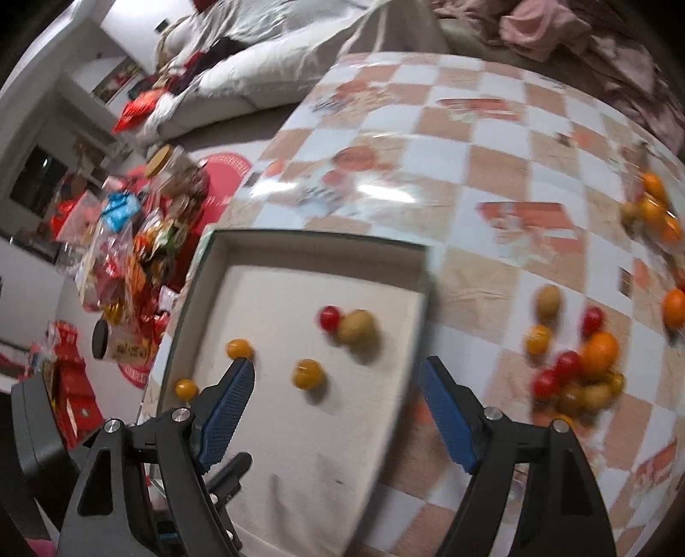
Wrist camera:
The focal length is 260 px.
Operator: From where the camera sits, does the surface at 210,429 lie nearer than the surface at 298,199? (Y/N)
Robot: Y.
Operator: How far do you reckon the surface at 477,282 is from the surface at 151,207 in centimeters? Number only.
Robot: 89.1
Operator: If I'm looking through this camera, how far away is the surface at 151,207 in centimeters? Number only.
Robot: 66.2
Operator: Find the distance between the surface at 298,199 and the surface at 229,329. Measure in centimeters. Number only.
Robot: 15.0
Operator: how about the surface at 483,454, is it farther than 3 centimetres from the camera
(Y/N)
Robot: Y.
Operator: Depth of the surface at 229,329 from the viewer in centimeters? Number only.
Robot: 23.7
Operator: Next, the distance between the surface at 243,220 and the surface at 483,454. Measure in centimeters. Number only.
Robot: 30.3
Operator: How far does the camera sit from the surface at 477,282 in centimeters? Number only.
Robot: 18.0
